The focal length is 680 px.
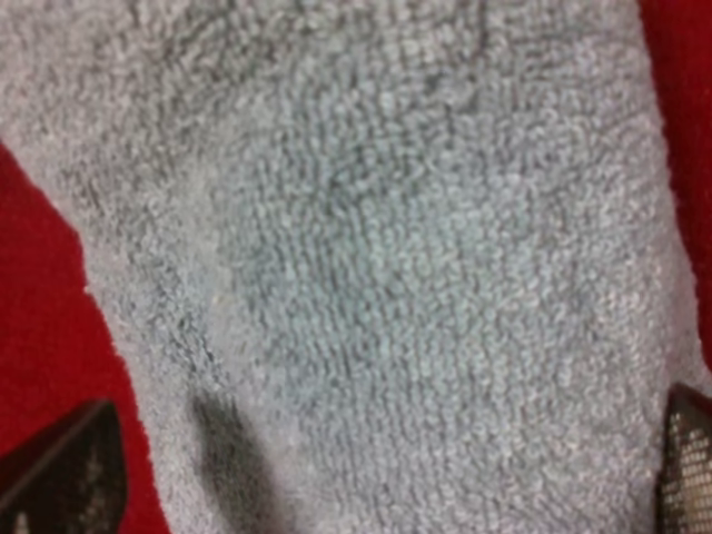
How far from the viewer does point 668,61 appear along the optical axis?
163mm

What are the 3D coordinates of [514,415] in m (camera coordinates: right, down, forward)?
(0.021, 0.020, 0.091)

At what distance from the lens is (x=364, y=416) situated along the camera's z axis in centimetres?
9.6

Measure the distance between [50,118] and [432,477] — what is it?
0.080 metres

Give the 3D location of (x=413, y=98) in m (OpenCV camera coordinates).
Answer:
(0.006, -0.020, 0.079)

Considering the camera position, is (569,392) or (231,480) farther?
(231,480)

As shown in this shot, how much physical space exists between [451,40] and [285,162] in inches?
1.01

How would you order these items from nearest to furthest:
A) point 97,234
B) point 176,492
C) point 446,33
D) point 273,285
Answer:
point 446,33 → point 273,285 → point 97,234 → point 176,492

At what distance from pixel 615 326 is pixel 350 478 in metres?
0.044

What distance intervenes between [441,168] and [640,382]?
4.4 cm

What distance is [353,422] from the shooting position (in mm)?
98

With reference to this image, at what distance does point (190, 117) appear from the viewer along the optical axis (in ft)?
0.315

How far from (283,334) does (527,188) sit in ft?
0.132

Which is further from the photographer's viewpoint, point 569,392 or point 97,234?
point 97,234

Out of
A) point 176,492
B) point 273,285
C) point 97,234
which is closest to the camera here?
point 273,285

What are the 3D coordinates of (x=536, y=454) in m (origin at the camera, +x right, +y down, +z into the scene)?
(0.024, 0.026, 0.094)

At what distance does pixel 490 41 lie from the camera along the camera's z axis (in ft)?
0.255

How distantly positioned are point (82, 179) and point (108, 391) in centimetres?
8.3

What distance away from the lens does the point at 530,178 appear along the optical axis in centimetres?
8.3

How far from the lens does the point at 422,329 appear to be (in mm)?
89

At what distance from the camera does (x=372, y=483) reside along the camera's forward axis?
10.0 centimetres

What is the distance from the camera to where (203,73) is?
90mm
